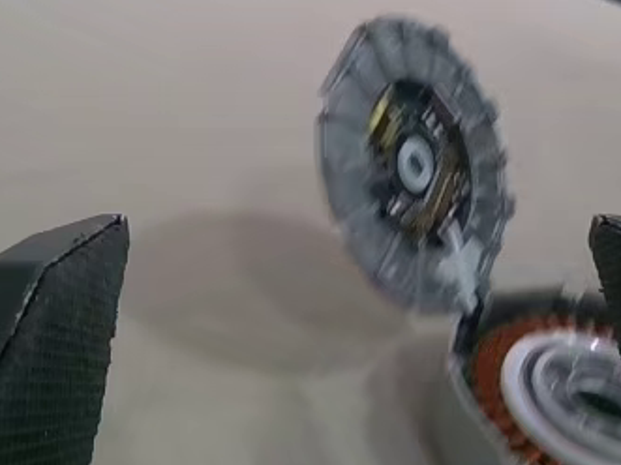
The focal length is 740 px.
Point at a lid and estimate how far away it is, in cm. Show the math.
Pixel: (413, 162)
Endpoints: (387, 18), (440, 311)
Span in pixels = sqrt((440 - 387)^2 + (311 - 18)^2) = 298 px
Physical span ≈ 9.1 cm
Depth = focal length * physical span / span in pixels = 740 * 9.1 / 298 = 22.6 cm
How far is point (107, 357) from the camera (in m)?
0.096
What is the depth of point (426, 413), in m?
0.220
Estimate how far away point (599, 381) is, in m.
0.213
